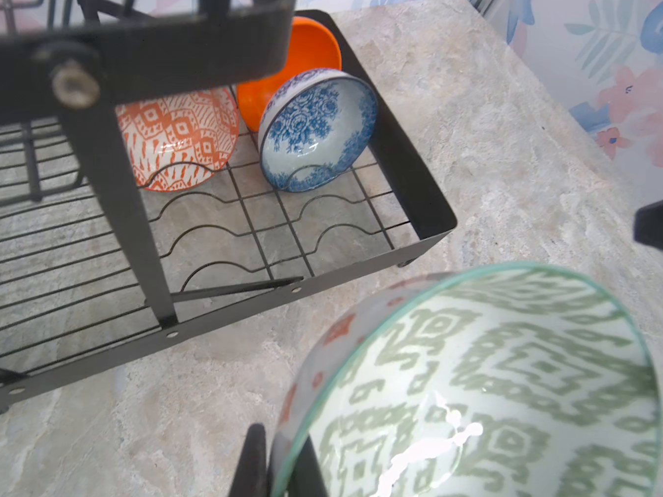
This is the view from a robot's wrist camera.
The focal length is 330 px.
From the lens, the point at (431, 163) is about 42.7 centimeters away.
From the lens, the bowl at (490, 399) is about 13.5 centimeters away.
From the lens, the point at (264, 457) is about 7.7 centimeters away.
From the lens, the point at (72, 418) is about 21.5 centimeters away.
